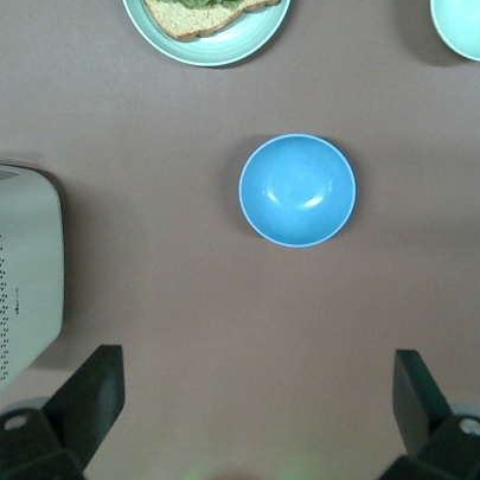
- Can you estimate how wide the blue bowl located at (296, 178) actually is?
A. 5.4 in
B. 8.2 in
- A
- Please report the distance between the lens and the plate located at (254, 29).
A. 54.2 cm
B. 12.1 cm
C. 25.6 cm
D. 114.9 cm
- A
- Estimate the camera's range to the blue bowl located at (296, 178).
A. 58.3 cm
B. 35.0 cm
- A
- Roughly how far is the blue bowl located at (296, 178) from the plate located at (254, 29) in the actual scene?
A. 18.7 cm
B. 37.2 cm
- A
